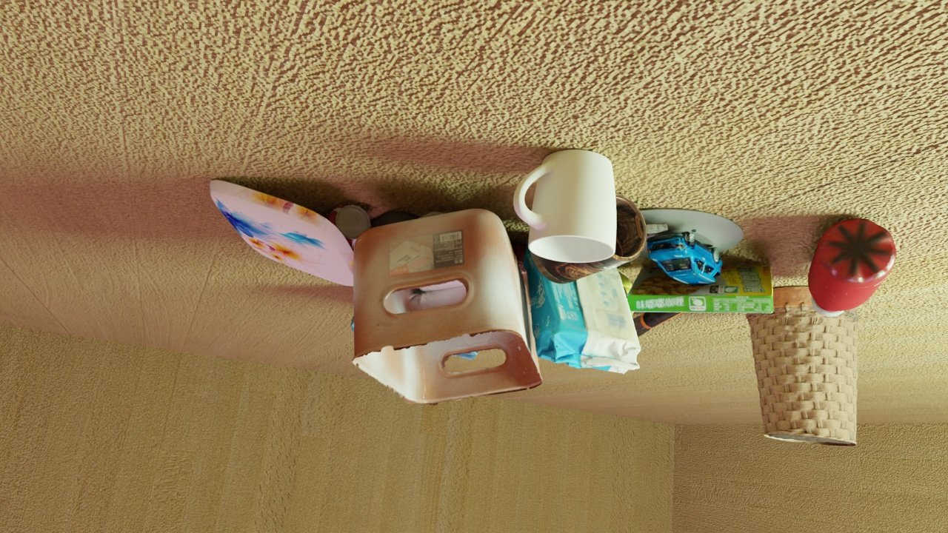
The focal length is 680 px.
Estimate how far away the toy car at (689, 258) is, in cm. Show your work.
Edges: (653, 237), (710, 284)
True size ≈ 8.6 cm
Apparent size = √((710 - 653)² + (284 - 237)²) = 74 px
Depth = focal length · true size / apparent size = 680 · 8.6 / 74 = 79.0 cm
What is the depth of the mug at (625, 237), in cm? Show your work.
Edges: (545, 277), (642, 214)
True size ≈ 12.9 cm
Apparent size = √((642 - 545)² + (277 - 214)²) = 116 px
Depth = focal length · true size / apparent size = 680 · 12.9 / 116 = 75.6 cm
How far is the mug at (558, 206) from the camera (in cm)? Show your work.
Edges: (564, 150), (564, 262)
True size ≈ 10.6 cm
Apparent size = 262 - 150 = 112 px
Depth = focal length · true size / apparent size = 680 · 10.6 / 112 = 64.4 cm
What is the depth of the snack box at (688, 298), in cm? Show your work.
Edges: (630, 289), (773, 288)
True size ≈ 18.2 cm
Apparent size = √((773 - 630)² + (289 - 288)²) = 143 px
Depth = focal length · true size / apparent size = 680 · 18.2 / 143 = 86.5 cm
